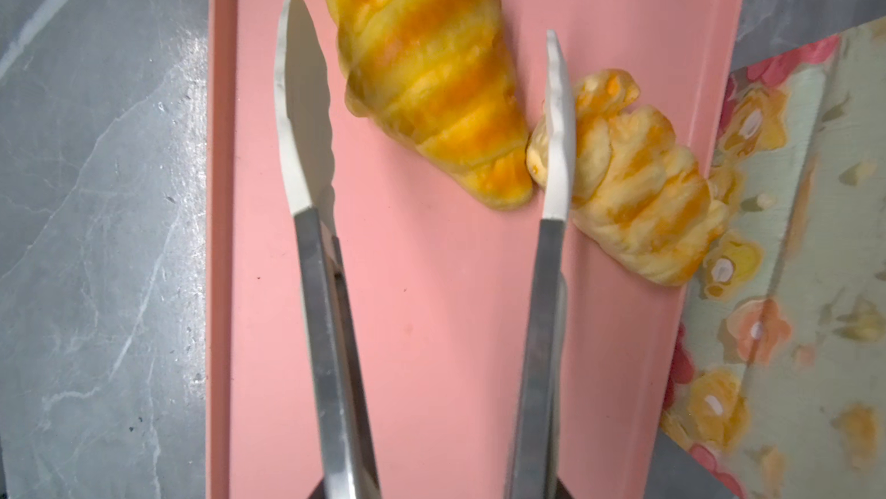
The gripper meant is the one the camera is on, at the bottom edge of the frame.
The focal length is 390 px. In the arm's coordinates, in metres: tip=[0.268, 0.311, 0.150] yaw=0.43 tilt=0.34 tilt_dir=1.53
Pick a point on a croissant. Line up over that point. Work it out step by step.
Croissant: pixel (426, 74)
Where the gripper would land: (394, 323)
Offset right in the picture: about 0.012 m
Offset up in the picture: about 0.115 m
Picture right, in the arm's axes = (cos(yaw), sin(yaw)) = (cos(0.43), sin(0.43)) = (0.909, 0.417)
Picture up, in the arm's axes = (-sin(yaw), cos(yaw)) = (-0.417, 0.909)
Move = offset right * picture right + offset up * picture up = 0.012 * (0.909, 0.417) + 0.115 * (-0.417, 0.909) = (-0.037, 0.110) m
Goal = tip + move = (0.268, 0.311) + (-0.037, 0.110) = (0.231, 0.421) m
Distance to move = sqrt((-0.037)^2 + 0.110^2) = 0.116 m
Lined up before moving (within 0.02 m)? 0.116 >= 0.02, so no
